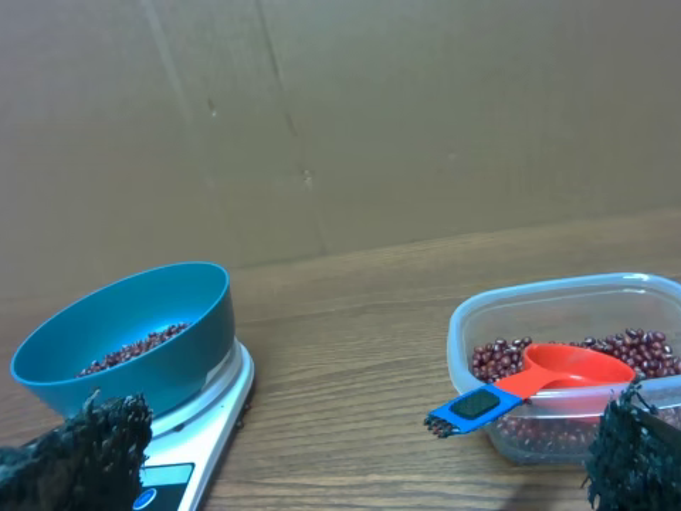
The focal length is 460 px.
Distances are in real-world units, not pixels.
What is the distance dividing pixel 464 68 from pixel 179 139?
0.379m

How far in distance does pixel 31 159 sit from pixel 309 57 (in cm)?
43.8

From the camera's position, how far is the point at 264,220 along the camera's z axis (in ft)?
2.164

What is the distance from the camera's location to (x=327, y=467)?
12.78 inches

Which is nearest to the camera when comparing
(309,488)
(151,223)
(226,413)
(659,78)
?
(309,488)

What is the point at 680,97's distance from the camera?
1.601 feet

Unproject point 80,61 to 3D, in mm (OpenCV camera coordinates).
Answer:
(-331, -248, 611)

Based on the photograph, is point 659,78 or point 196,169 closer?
point 659,78

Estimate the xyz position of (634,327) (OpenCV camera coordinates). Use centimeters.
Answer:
(21.2, 5.2, 31.4)

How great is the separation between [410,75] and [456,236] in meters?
0.214

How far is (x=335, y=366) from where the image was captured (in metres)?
0.425

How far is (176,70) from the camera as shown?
59.1cm

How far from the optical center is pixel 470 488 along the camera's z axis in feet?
0.917

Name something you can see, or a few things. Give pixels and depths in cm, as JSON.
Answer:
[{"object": "white scale", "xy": [222, 405], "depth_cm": 37.9}]

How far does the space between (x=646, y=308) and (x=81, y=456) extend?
0.342 m

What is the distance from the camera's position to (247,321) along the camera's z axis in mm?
543

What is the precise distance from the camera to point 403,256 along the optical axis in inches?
23.61

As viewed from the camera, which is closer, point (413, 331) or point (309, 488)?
point (309, 488)
